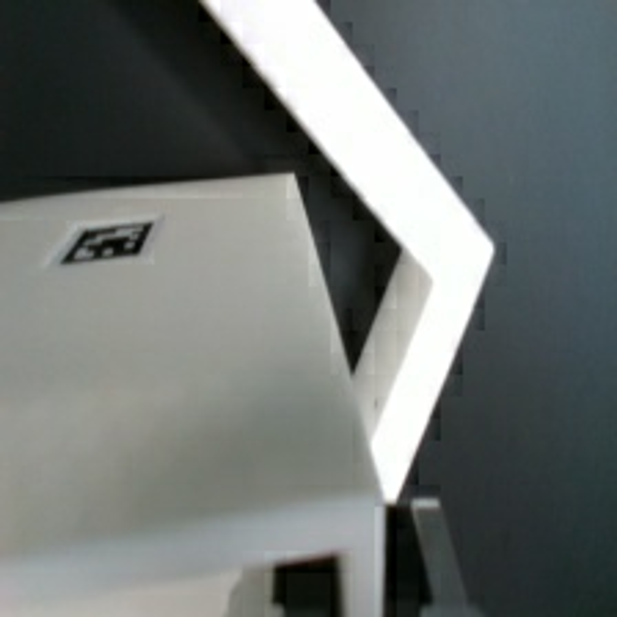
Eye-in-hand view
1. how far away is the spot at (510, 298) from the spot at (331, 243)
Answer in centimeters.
9.8 cm.
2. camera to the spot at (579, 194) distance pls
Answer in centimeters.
22.2 cm.
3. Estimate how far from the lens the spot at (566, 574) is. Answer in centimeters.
27.1 cm.
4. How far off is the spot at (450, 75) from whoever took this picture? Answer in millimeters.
192 mm.
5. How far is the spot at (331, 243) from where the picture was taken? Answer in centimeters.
19.3 cm.
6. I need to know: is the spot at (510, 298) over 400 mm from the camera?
No.
